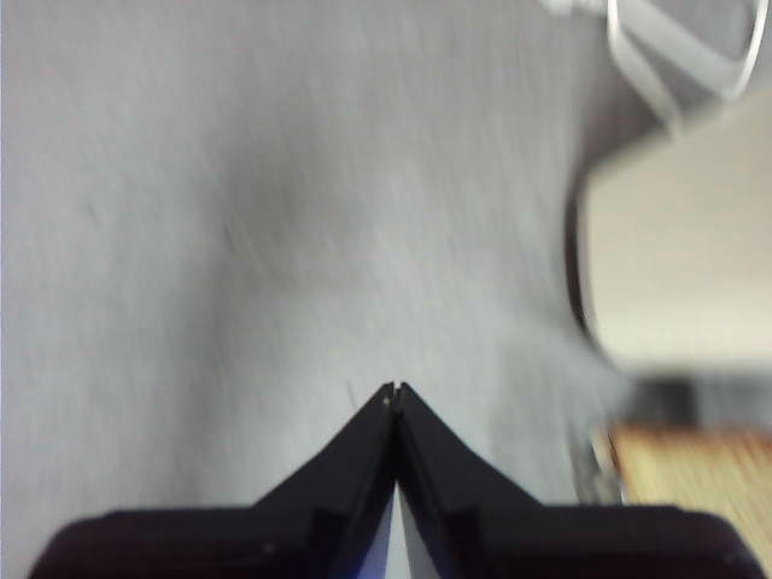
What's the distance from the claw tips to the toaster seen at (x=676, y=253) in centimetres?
Approx. 23.6cm
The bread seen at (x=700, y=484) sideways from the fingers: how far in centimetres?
Right: 18.2cm
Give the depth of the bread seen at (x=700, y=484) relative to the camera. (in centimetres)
Approx. 33.0cm
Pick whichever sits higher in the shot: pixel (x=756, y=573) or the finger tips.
The finger tips
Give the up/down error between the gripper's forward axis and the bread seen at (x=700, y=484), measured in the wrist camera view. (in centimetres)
Down: 15.3cm
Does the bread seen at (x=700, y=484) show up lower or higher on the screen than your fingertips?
Lower
